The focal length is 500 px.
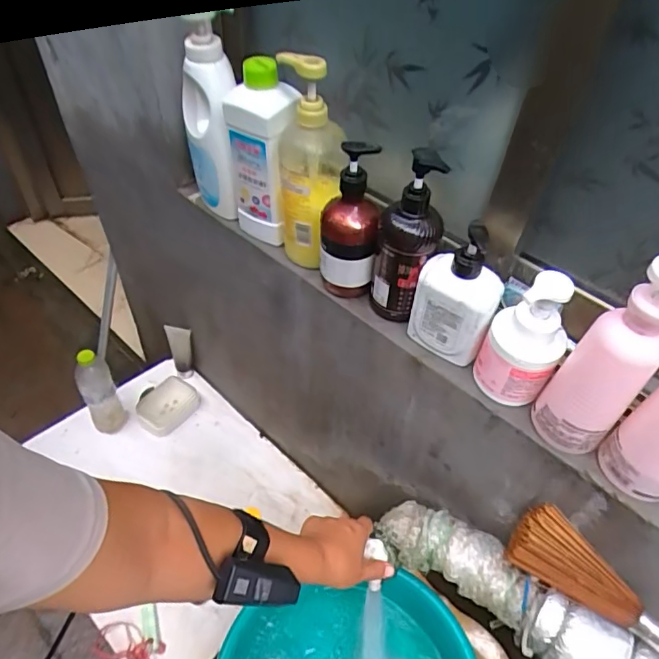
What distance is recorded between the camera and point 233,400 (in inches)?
44.65

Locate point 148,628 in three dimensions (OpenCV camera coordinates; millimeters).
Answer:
(-302, 497, 840)

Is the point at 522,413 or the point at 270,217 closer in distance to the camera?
the point at 522,413

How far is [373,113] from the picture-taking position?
2.021ft

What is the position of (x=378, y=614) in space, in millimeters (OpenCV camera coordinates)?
(74, 430, 761)

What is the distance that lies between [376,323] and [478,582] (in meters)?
0.34

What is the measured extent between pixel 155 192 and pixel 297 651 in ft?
2.49

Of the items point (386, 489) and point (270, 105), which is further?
point (386, 489)

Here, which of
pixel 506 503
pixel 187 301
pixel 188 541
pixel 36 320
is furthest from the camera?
pixel 36 320

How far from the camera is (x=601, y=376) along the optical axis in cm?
46.5

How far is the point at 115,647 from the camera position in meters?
0.82

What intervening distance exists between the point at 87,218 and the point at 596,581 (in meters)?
2.08

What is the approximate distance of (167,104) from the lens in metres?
0.70

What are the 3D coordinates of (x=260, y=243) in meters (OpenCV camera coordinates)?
(-0.101, -0.125, 0.734)

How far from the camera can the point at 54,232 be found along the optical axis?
203.4cm

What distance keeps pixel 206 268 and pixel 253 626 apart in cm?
57.0

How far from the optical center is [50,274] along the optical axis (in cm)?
188.1

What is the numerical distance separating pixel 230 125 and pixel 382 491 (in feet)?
2.01

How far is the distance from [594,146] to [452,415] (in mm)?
325

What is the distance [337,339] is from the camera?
69.7 centimetres

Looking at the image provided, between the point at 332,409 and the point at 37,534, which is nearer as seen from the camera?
the point at 37,534

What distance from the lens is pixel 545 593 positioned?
1.876ft

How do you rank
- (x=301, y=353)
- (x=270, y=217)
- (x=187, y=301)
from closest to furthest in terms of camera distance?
(x=270, y=217) < (x=301, y=353) < (x=187, y=301)
